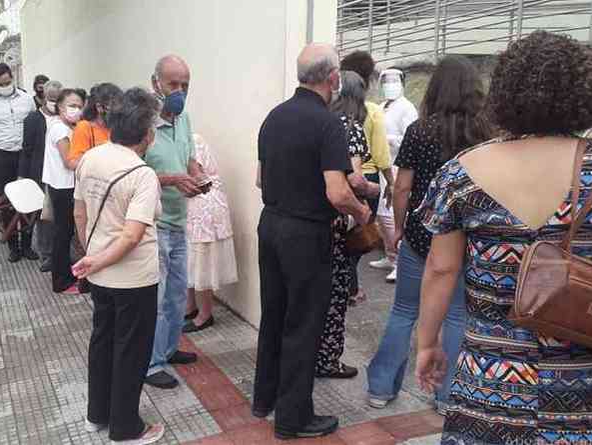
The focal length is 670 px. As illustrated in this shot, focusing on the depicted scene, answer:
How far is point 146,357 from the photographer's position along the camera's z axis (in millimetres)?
3242

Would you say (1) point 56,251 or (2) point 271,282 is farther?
(1) point 56,251

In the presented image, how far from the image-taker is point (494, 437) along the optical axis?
74.2 inches

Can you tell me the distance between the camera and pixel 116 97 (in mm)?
3160

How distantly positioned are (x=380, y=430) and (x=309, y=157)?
4.81 ft

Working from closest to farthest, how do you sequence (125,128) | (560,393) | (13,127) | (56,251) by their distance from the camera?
(560,393), (125,128), (56,251), (13,127)

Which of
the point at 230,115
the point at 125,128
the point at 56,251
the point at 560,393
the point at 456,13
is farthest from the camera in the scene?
the point at 456,13

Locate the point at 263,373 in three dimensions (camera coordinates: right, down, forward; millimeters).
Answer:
(-171, 778, 3480)

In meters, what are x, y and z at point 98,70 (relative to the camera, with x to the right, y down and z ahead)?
(-2.63, -2.02, 8.85)

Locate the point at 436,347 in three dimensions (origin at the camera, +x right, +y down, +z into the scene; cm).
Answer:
(44, 39, 214)

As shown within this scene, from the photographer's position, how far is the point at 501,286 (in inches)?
72.6

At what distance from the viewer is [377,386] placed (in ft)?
12.1

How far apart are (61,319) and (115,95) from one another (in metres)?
2.67

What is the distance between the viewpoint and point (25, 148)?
6.89m

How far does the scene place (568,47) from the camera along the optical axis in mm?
1791

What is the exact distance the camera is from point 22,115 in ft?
23.5

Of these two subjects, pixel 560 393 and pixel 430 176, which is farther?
pixel 430 176

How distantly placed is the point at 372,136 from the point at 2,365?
289 centimetres

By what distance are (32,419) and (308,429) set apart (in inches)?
59.3

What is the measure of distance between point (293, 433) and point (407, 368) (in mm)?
1211

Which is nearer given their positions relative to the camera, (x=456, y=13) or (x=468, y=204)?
(x=468, y=204)

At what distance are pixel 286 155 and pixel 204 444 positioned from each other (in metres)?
1.48

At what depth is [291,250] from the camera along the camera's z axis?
3124 millimetres
